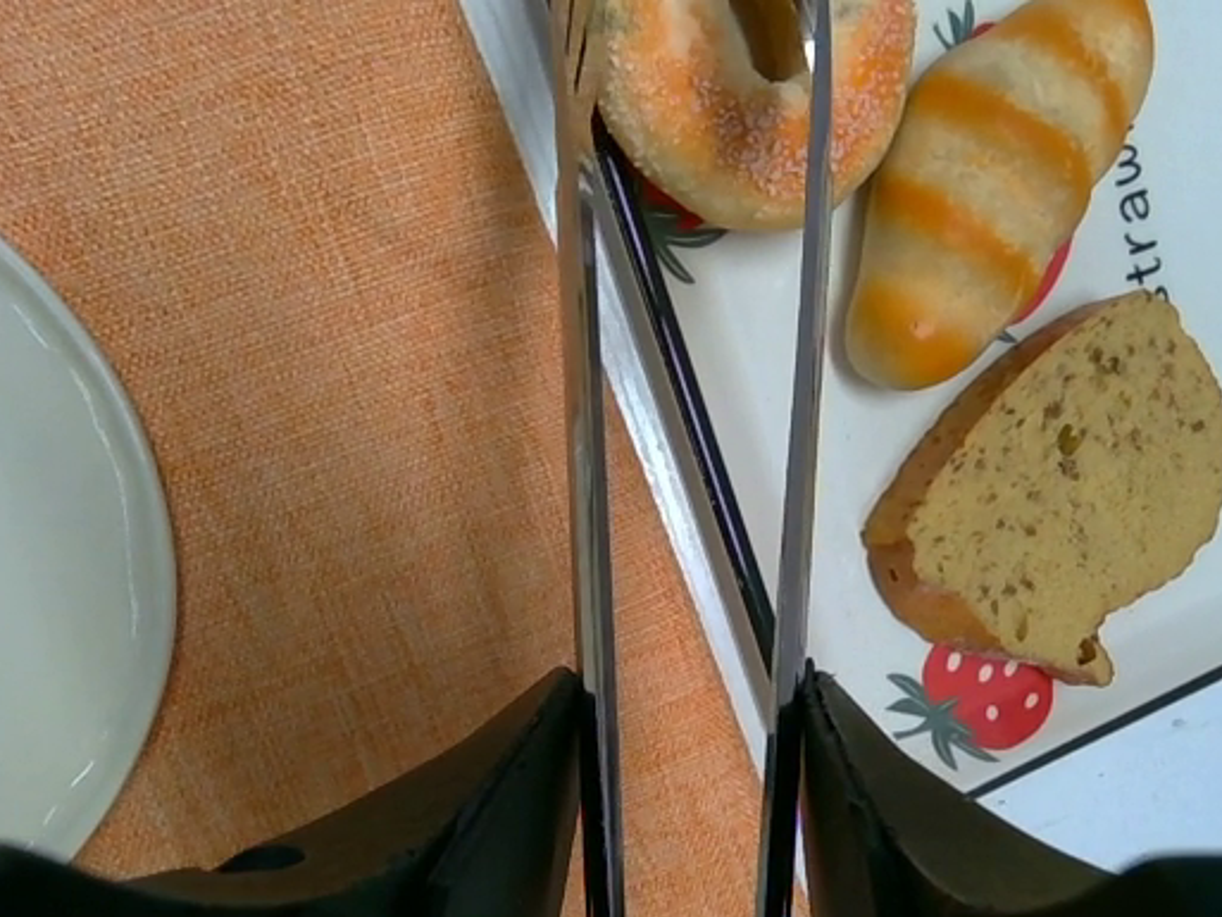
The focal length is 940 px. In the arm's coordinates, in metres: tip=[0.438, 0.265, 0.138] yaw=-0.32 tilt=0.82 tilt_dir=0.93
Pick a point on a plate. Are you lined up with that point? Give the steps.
Plate: pixel (70, 565)
Spot straight below the gripper: (583, 604)
Gap right in the image ≈ -0.117 m
Gap up in the image ≈ 0.013 m
Image right, in the arm's axes = (cos(yaw), sin(yaw)) = (cos(-0.32), sin(-0.32)) = (0.949, -0.315)
Image up, in the arm's axes = (-sin(yaw), cos(yaw)) = (0.315, 0.949)
Move = gap right × image right + gap up × image up = -0.117 × (0.949, -0.315) + 0.013 × (0.315, 0.949) = (-0.107, 0.049) m
New position = tip + move = (0.438, 0.265) + (-0.107, 0.049) = (0.331, 0.314) m
Length of the move = √((-0.107)² + 0.049²) = 0.118 m
Lined up (within 0.02 m)? 0.118 ≥ 0.02, so no
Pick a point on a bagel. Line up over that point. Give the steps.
Bagel: pixel (706, 84)
Spot straight below the gripper: (583, 604)
Gap right in the image ≈ 0.023 m
Gap up in the image ≈ 0.121 m
Image right, in the arm's axes = (cos(yaw), sin(yaw)) = (cos(-0.32), sin(-0.32)) = (0.949, -0.315)
Image up, in the arm's axes = (-sin(yaw), cos(yaw)) = (0.315, 0.949)
Move = gap right × image right + gap up × image up = 0.023 × (0.949, -0.315) + 0.121 × (0.315, 0.949) = (0.060, 0.108) m
New position = tip + move = (0.438, 0.265) + (0.060, 0.108) = (0.498, 0.373) m
Length of the move = √(0.060² + 0.108²) = 0.124 m
Lined up before the move (within 0.02 m)? 0.124 ≥ 0.02, so no
